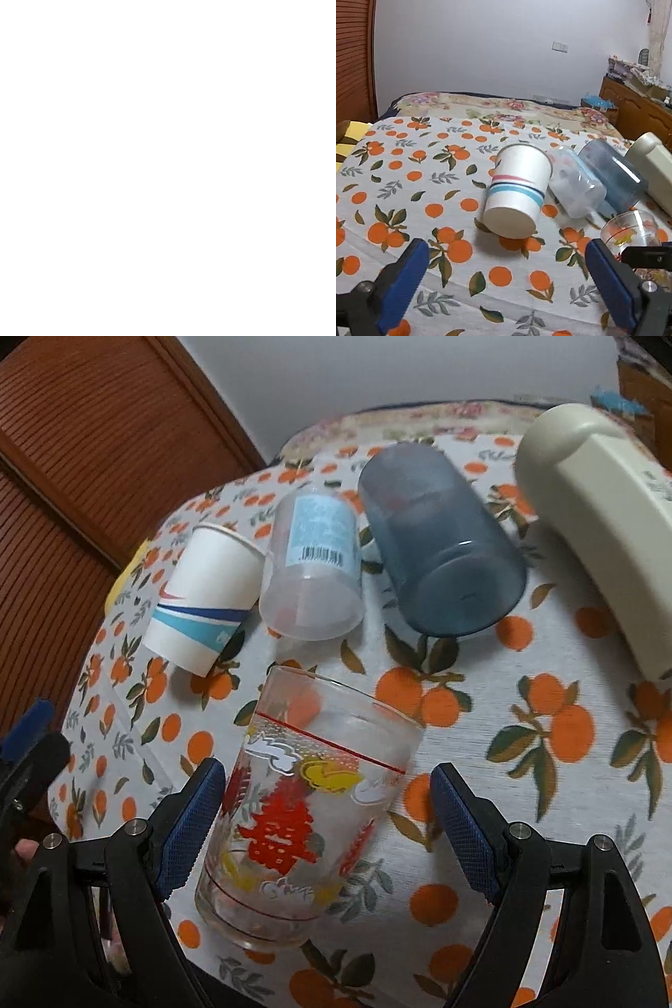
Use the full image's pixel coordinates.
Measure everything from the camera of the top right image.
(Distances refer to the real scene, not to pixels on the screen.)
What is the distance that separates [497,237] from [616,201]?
16.2cm

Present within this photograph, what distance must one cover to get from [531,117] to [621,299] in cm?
124.3

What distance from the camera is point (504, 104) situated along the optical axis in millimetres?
1376

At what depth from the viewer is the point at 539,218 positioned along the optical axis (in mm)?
247

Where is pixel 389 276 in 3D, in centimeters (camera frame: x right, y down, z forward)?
(-4.9, 4.5, 7.5)

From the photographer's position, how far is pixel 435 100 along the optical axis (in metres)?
1.22

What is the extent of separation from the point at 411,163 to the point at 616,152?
11.65 inches

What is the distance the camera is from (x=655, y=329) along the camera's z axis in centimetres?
4.3

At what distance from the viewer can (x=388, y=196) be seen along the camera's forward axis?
0.23 m

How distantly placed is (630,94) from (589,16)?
3.085 feet

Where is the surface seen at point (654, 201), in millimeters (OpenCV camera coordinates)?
(262, 55, 310)

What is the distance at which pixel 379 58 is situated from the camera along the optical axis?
1.77 meters

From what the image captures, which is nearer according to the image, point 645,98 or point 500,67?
point 645,98

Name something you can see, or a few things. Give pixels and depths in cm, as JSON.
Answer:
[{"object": "paper cup", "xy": [517, 190], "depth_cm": 19.9}]

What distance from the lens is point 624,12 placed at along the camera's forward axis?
168.1cm

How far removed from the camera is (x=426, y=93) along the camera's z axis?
1312 mm

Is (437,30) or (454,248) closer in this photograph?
(454,248)

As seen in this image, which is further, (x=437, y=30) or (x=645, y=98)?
(x=437, y=30)
